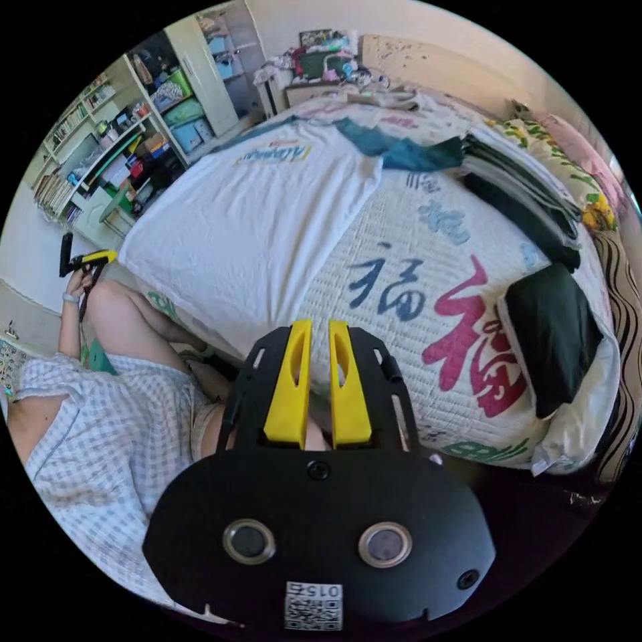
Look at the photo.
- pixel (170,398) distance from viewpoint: 11 in
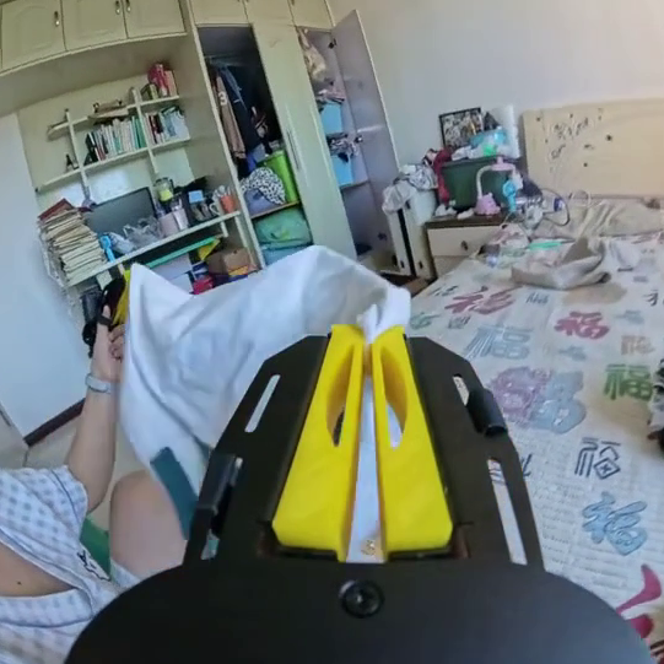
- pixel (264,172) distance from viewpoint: 79 in
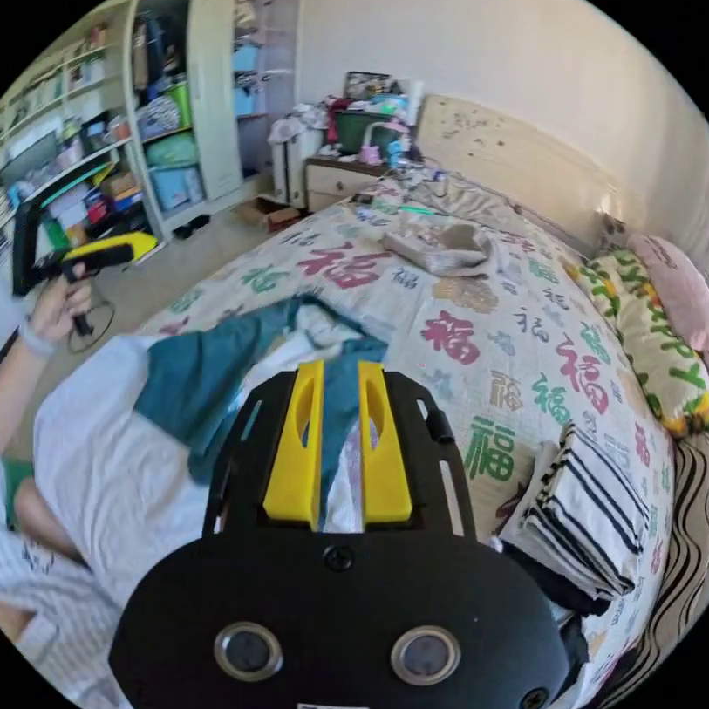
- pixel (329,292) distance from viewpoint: 17 in
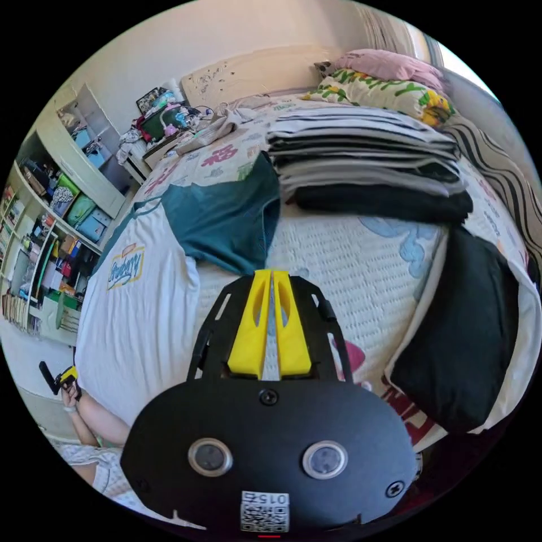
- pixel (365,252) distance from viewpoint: 6 in
